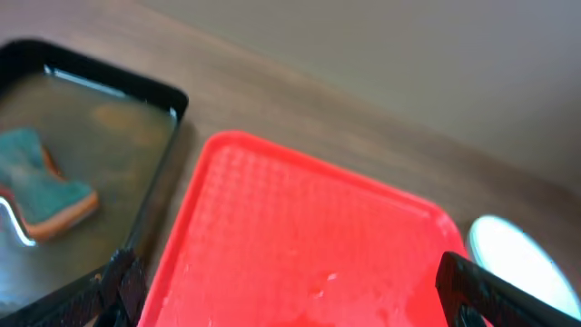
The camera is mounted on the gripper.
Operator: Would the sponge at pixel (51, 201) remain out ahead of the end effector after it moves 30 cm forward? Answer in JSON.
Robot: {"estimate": false}
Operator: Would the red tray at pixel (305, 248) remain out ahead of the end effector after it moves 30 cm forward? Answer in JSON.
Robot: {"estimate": false}
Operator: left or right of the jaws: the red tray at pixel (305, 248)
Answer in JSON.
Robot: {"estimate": "right"}
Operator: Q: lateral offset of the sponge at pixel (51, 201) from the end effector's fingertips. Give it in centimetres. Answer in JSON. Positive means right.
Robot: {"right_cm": -19}
